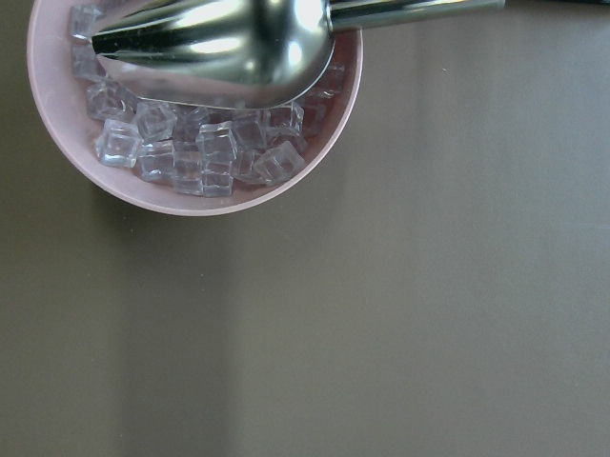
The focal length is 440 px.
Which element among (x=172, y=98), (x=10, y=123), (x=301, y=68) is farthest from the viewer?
(x=10, y=123)

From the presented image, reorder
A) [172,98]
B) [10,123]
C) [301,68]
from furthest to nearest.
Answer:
[10,123] > [172,98] > [301,68]

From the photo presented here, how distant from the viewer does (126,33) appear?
0.262m

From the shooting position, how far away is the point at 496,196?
362mm

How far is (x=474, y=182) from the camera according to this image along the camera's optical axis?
36.2 cm

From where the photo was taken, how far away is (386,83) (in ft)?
1.184

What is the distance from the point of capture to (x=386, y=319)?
0.358 meters

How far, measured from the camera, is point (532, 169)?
14.29 inches

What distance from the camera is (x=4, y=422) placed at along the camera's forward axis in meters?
0.349

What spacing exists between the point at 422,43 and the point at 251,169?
18.5cm

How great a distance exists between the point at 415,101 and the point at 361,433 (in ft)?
0.900

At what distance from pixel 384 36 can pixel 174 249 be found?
244mm

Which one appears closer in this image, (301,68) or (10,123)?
(301,68)

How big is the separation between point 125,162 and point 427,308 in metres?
0.254

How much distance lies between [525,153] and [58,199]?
381 mm

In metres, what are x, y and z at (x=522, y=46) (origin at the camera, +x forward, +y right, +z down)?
(0.364, 0.179, -0.150)

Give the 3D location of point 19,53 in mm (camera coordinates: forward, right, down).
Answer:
(354, -232, -140)

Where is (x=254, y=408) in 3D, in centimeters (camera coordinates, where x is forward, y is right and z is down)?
(35.5, -4.1, 14.7)

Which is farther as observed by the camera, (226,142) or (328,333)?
(328,333)

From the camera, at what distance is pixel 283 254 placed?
1.172ft

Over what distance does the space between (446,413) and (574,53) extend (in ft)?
1.037

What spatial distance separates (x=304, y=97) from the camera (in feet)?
1.002

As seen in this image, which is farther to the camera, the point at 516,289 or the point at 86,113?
the point at 516,289
